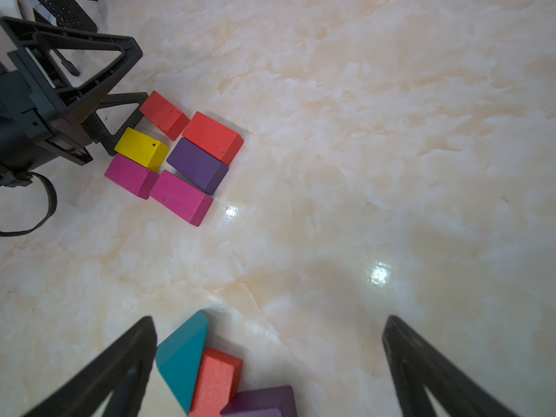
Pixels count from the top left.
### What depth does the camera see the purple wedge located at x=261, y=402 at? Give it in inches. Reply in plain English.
The purple wedge located at x=261, y=402 is at a depth of 5.9 inches.

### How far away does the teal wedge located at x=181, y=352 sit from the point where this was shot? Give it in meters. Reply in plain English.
The teal wedge located at x=181, y=352 sits 0.163 meters from the camera.

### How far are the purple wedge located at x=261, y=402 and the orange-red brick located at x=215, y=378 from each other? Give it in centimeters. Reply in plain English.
Measured point to point, the purple wedge located at x=261, y=402 and the orange-red brick located at x=215, y=378 are 3.8 centimeters apart.

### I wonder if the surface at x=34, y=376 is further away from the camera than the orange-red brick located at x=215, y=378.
Yes.

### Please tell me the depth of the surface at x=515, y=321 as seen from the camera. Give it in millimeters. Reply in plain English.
Along the camera's viewing axis, the surface at x=515, y=321 is 145 millimeters out.

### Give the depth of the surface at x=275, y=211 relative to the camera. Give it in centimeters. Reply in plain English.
In camera coordinates, the surface at x=275, y=211 has a depth of 20.2 centimeters.

